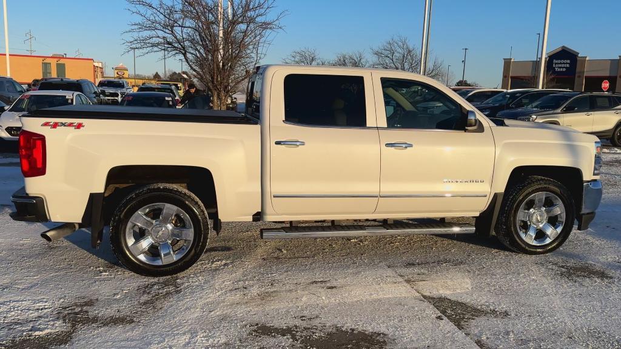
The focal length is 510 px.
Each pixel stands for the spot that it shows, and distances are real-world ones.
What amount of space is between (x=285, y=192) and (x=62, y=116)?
2041 mm

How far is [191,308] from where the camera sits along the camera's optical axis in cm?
402

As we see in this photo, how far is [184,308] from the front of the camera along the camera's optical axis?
4.00 metres

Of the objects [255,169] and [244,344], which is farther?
[255,169]

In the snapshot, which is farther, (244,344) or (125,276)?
(125,276)

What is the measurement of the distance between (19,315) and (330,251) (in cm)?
295

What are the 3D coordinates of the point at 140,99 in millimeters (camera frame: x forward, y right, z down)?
(13328, -4461, -1964)

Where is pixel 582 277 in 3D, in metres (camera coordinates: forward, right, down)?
(4.86, 2.60, 0.98)

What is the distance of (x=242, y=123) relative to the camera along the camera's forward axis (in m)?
4.70

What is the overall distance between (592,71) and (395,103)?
53.9 metres

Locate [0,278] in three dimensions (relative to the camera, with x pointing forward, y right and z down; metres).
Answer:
(4.48, -2.73, 0.92)

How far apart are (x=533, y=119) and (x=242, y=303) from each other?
12.9 m

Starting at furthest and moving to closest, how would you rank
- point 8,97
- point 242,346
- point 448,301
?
point 8,97 > point 448,301 > point 242,346

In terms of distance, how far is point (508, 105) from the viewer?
1917cm

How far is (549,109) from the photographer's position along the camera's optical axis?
50.4ft

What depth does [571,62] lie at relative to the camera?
4850 centimetres

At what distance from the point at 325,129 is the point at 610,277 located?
3.06m

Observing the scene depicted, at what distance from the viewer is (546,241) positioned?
18.0 feet

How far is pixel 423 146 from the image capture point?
16.4 feet

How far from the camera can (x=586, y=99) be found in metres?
15.6

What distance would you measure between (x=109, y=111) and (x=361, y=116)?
7.81 feet

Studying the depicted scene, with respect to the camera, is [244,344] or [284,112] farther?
[284,112]

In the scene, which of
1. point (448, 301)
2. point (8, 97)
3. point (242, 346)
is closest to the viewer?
point (242, 346)
